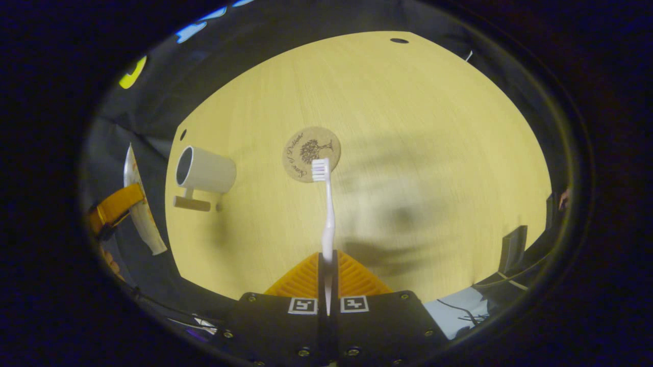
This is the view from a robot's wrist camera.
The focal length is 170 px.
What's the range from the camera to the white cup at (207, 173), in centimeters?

23.3 cm

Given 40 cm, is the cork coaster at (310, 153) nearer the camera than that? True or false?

True

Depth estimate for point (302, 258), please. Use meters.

0.230 m

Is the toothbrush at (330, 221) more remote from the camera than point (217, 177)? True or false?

False

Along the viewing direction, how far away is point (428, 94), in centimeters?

19.5 cm

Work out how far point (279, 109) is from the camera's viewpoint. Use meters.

0.284 m

